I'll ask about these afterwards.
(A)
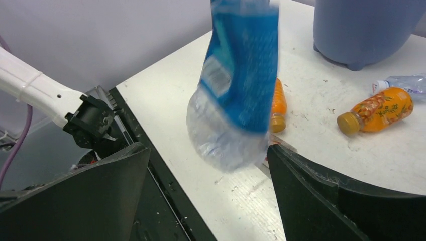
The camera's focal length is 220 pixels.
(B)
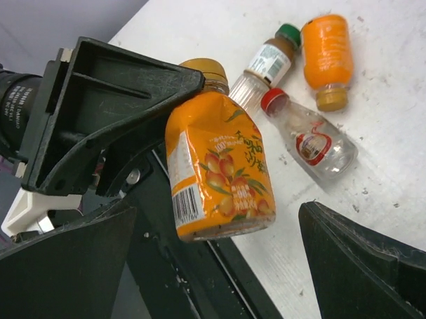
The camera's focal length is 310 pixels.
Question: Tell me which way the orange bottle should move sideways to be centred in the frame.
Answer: left

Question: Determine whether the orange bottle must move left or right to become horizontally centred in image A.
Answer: left

